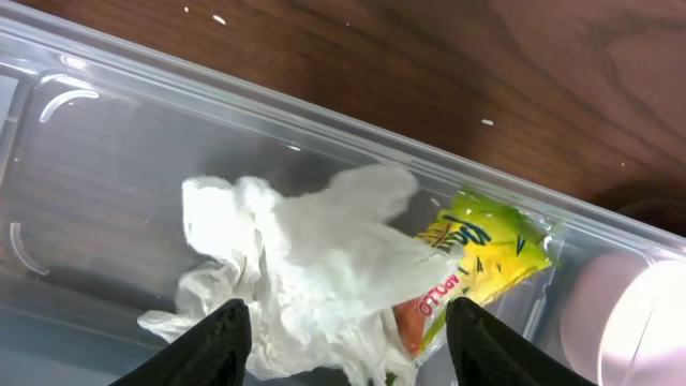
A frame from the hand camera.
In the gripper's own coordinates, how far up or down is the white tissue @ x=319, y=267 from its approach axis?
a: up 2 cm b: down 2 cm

b

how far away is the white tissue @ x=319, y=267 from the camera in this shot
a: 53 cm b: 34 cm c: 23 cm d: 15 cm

d

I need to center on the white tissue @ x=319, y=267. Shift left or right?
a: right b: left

b

